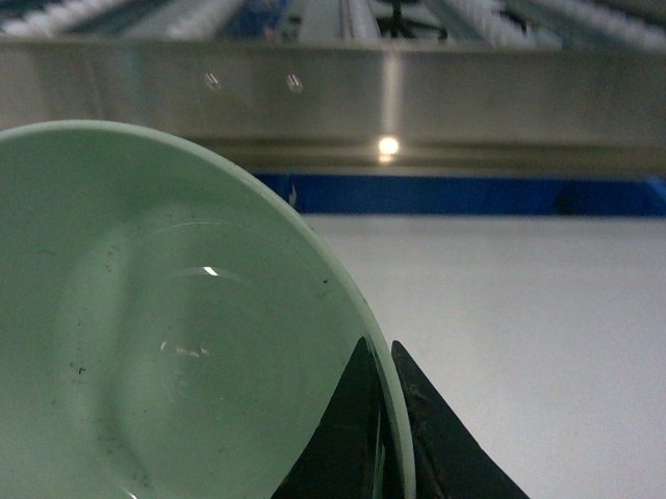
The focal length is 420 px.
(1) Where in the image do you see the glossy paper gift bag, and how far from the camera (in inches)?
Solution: No glossy paper gift bag in view, so I can't say.
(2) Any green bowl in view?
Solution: yes
